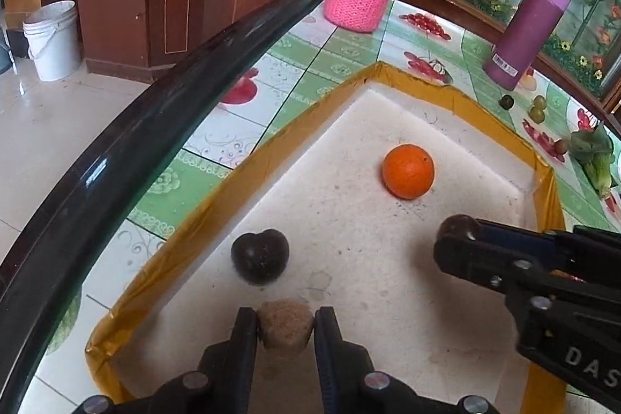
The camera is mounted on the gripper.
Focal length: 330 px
> Would turning the camera right reduce the error in centring the yellow-rimmed tray at (442, 333)?
yes
> To wedge a folded napkin into the gap between the dark round fruit at (260, 256) and the purple bottle at (513, 54), which side of the dark round fruit at (260, 256) should it go against, from the camera's view: left or right?
right
> At a constant speed, which of the purple bottle at (513, 54) or the dark round fruit at (260, 256) would the camera reach sooner if heading straight for it?
the dark round fruit
> If the photo were a map with north at the top, would the purple bottle at (513, 54) be south of the dark round fruit at (260, 256)?
no
> If this photo were printed as a transparency, would the yellow-rimmed tray at (442, 333) appear on the left or right when viewed face-down?
left
> In a per-half count of items, which half's total, right or left, does the purple bottle at (513, 54) add to?
right
